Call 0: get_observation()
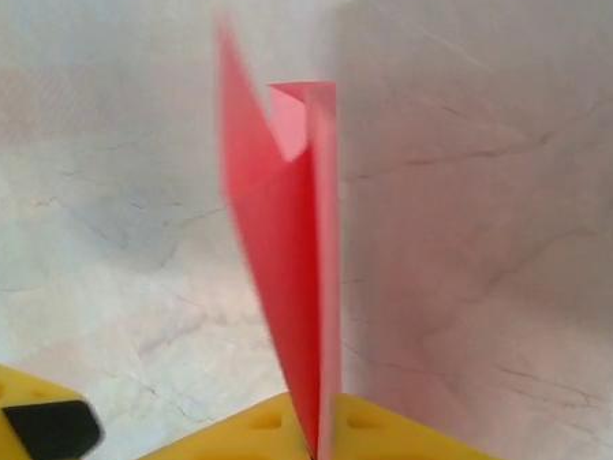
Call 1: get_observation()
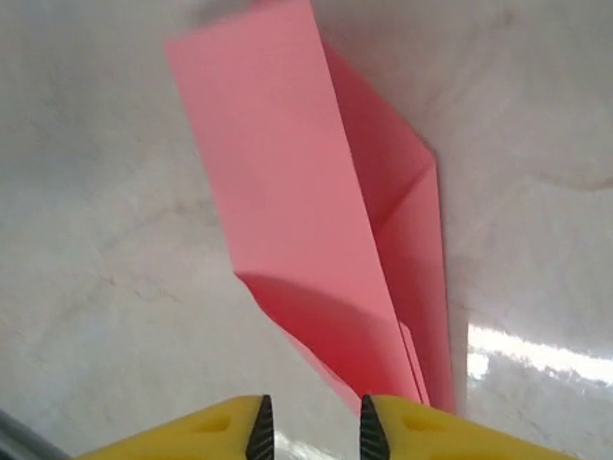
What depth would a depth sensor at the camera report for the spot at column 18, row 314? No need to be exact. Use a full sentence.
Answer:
The camera depth at the spot at column 18, row 314 is 37 centimeters.
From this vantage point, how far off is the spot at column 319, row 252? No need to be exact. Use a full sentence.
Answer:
The estimated depth of the spot at column 319, row 252 from the camera is 20 centimeters.
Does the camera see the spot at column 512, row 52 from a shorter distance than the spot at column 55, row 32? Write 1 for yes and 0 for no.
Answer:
1
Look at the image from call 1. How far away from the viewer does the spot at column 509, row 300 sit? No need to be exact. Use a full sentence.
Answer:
The spot at column 509, row 300 has a depth from the camera of 17 centimeters.
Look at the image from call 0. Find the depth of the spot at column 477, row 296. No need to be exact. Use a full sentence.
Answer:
The picture puts the spot at column 477, row 296 at a depth of 12 centimeters.
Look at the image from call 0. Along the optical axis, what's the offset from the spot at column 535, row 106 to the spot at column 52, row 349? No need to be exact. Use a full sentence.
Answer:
With the spot at column 535, row 106 set to zero depth, the spot at column 52, row 349 sits at 22 centimeters.
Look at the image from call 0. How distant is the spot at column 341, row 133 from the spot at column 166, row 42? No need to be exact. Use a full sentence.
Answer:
A string stretched from the spot at column 166, row 42 to the spot at column 341, row 133 would measure 7 centimeters.
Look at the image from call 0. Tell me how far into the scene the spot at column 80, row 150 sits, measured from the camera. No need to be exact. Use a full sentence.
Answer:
The range from the camera to the spot at column 80, row 150 is 22 centimeters.
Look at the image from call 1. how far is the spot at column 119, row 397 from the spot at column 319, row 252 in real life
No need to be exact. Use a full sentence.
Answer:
The distance separating the spot at column 319, row 252 and the spot at column 119, row 397 is roughly 19 centimeters.
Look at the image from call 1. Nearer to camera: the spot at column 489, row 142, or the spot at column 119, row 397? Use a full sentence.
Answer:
The nearer to the camera, of the spot at column 489, row 142 and the spot at column 119, row 397, is the spot at column 489, row 142.
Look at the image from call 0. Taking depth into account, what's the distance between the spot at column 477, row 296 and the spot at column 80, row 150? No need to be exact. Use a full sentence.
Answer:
In the real scene, the spot at column 477, row 296 and the spot at column 80, row 150 are separated by 18 centimeters, point to point.
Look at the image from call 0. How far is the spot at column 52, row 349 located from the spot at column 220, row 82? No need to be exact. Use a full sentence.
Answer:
distance from the spot at column 52, row 349 to the spot at column 220, row 82 is roughly 24 centimeters
